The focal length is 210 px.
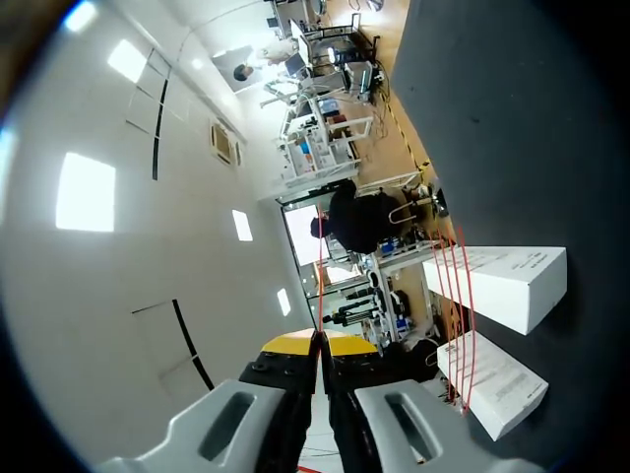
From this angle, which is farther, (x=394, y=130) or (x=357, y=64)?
(x=394, y=130)

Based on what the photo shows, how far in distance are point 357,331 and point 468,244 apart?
5.373 m

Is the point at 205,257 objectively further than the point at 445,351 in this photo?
Yes

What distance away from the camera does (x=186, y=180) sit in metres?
2.216

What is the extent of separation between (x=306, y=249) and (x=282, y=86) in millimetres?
2458

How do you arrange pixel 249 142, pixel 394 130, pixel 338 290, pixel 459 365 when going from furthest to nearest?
pixel 338 290 > pixel 249 142 > pixel 394 130 > pixel 459 365

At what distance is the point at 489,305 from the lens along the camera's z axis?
0.184 metres

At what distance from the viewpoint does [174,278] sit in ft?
5.507

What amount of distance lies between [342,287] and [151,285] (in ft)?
16.004

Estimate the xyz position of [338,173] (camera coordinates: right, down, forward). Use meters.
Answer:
(0.414, -1.557, 4.632)

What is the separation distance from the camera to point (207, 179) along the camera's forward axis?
2751 mm

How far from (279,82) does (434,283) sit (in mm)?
3184

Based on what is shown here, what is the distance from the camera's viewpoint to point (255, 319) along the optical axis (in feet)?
10.289

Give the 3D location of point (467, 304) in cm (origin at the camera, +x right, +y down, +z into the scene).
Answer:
(21.8, 9.3, 24.1)

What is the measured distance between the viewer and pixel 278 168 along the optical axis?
4625 millimetres

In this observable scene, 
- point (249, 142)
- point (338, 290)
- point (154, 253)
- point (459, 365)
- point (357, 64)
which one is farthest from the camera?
point (338, 290)

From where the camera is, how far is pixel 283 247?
5.577 m

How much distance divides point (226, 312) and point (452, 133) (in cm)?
284.3

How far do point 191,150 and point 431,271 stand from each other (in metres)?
3.229

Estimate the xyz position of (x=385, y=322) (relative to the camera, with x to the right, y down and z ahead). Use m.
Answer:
(0.632, 0.792, 1.839)

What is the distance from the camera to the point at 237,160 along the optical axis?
4128 millimetres

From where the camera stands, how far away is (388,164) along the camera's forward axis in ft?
8.663

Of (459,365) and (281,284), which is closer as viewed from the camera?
(459,365)
